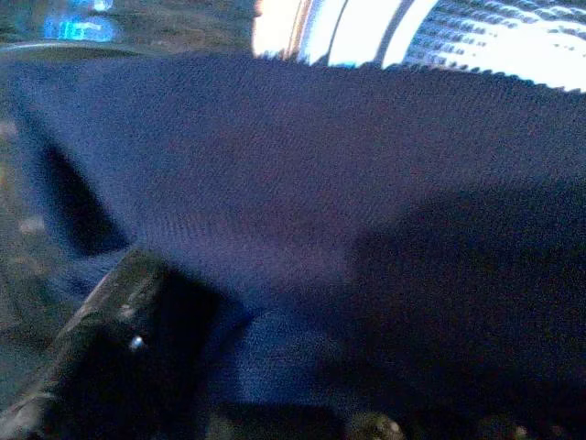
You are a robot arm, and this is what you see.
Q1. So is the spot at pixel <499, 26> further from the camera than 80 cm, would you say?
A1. No

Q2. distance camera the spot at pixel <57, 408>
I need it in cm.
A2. Approximately 5.3 cm

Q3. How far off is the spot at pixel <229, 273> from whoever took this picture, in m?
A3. Approximately 0.062 m

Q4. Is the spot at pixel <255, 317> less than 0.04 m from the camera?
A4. No

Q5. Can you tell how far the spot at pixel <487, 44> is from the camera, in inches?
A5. Approximately 16.8 in

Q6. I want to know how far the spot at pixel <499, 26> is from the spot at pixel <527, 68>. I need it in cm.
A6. Approximately 5.8 cm

